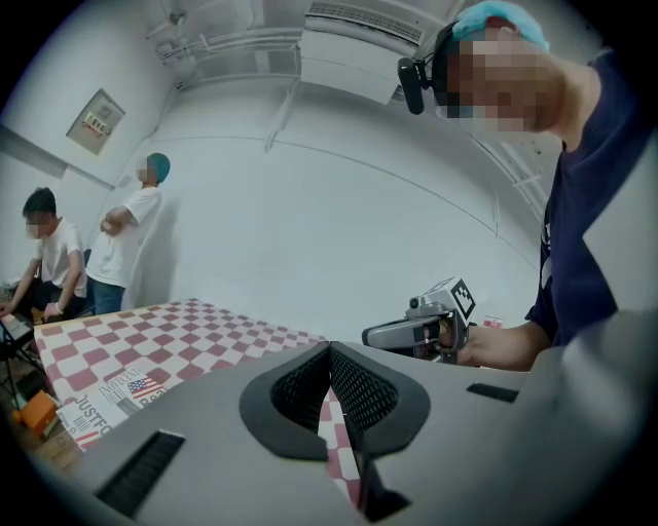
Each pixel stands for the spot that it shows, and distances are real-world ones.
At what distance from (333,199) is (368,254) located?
0.467 metres

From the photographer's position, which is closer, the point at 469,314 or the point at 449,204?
the point at 469,314

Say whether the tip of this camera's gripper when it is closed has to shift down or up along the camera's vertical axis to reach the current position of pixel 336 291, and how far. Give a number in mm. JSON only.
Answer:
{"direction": "down", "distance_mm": 136}

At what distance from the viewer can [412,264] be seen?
3.645 feet

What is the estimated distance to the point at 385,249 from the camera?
109.1cm

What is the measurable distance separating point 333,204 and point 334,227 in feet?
0.559

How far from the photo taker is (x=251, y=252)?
99.4cm

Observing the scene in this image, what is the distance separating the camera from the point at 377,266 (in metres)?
1.078

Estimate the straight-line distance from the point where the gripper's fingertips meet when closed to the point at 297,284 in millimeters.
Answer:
934

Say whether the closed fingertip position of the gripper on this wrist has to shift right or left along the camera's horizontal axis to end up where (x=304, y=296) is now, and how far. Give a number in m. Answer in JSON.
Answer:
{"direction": "left", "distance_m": 0.166}

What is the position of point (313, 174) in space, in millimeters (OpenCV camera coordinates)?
(-116, -674, 1070)

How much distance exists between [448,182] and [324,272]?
4.983ft

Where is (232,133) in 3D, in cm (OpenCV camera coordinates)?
(-86.7, -118.7, 102.4)

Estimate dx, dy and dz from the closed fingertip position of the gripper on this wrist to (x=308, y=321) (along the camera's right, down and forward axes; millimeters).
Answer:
(-140, 338, 900)

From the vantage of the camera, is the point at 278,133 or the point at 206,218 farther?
the point at 278,133

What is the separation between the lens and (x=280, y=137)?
1.064 metres

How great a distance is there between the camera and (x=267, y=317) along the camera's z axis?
983 mm

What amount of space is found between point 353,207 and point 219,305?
119.8 centimetres

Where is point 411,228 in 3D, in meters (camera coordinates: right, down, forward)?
(0.660, -0.277, 1.128)

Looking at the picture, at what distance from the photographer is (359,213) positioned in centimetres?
108.6

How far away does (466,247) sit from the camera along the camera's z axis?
1.191 meters

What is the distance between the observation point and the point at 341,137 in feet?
3.676

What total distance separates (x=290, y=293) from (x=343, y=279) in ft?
1.218

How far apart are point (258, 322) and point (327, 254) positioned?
0.650 metres

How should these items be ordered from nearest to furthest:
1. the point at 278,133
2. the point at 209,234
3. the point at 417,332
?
1. the point at 417,332
2. the point at 209,234
3. the point at 278,133

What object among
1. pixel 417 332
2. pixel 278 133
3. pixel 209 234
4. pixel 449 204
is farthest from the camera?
pixel 449 204

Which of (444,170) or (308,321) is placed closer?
(308,321)
